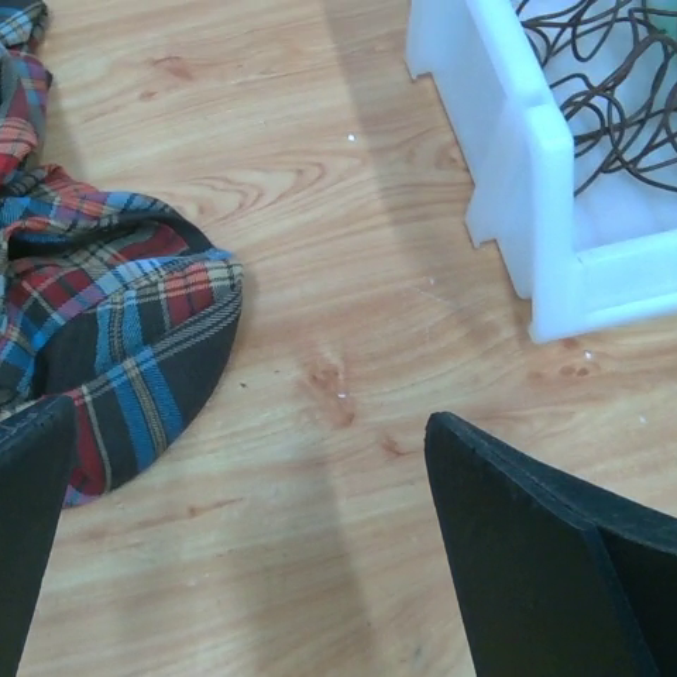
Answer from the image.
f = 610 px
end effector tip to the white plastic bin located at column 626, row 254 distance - 13.3cm
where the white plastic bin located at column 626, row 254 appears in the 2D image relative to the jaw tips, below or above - above
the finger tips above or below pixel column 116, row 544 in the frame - above
